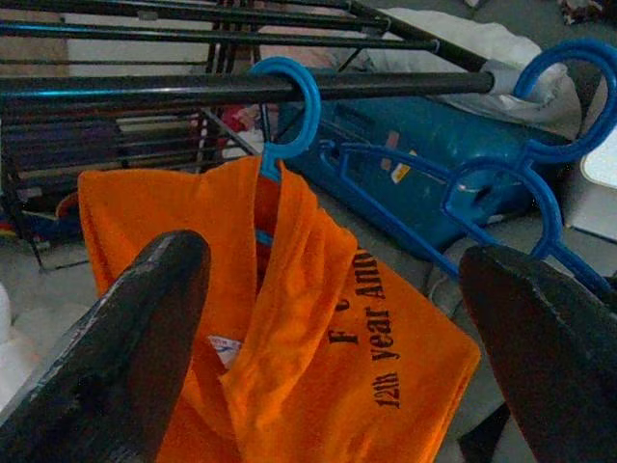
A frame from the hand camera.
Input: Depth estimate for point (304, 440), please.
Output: 0.238 m
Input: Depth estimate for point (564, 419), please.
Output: 0.066 m
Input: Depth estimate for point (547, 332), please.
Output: 0.068 m
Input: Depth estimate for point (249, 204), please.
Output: 0.232 m
